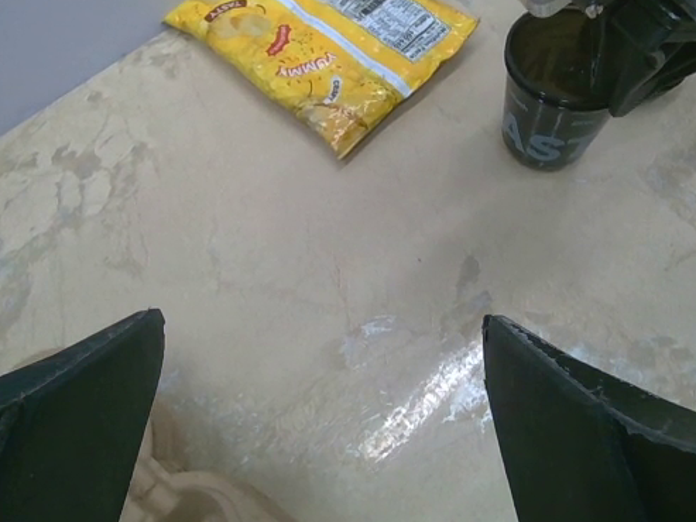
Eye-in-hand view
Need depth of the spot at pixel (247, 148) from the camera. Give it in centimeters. roughly 45.6 centimeters
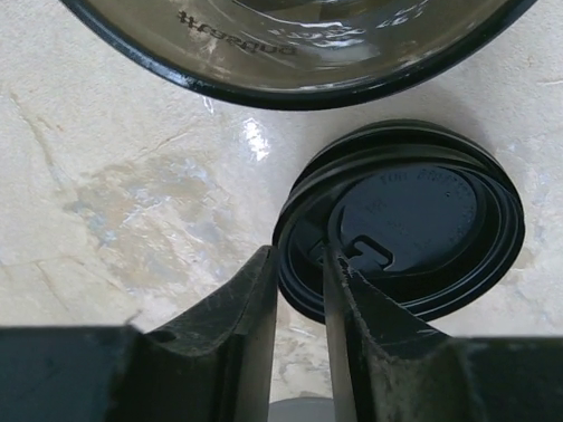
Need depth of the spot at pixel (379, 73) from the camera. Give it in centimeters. roughly 7.0 centimeters
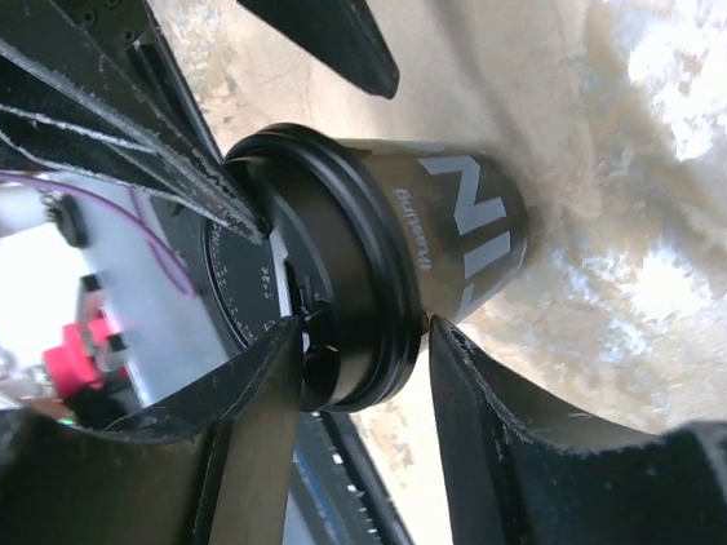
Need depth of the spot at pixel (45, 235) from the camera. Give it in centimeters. roughly 113.1 centimeters
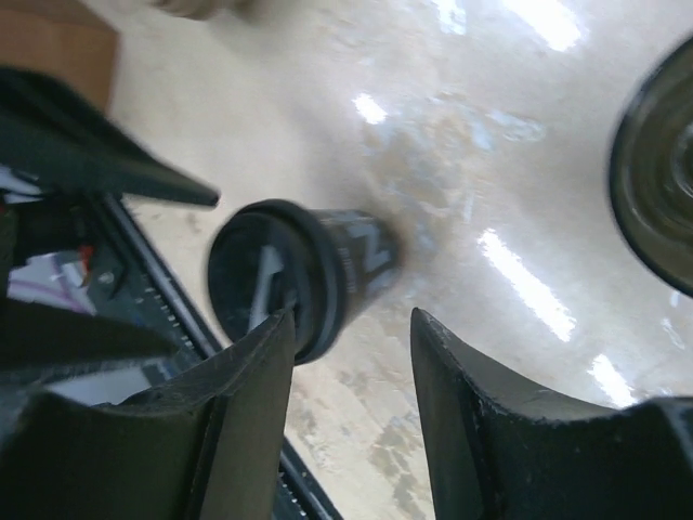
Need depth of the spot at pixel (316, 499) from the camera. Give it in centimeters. roughly 40.3 centimeters
